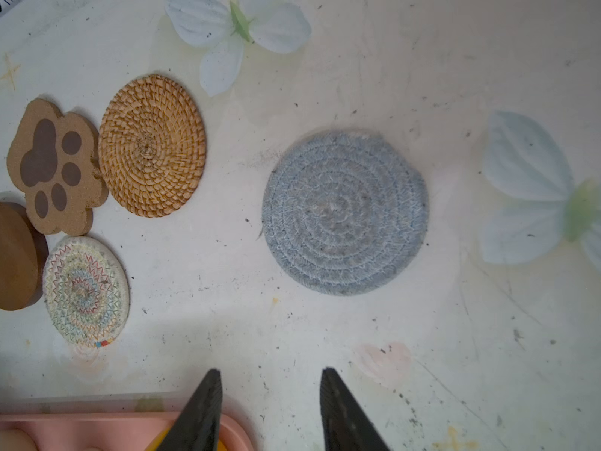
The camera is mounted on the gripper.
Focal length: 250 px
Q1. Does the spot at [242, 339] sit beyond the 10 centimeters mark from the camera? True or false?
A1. True

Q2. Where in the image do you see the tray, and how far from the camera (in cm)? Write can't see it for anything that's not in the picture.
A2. [74, 429], 23.2 centimeters

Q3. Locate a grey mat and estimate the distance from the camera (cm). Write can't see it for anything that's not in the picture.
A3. [344, 213], 17.7 centimeters

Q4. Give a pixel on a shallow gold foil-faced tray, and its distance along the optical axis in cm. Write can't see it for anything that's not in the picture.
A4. can't see it

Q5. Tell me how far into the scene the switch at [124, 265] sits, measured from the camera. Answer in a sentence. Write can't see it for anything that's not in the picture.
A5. can't see it

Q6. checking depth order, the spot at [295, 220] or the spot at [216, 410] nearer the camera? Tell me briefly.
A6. Closer: the spot at [216, 410]

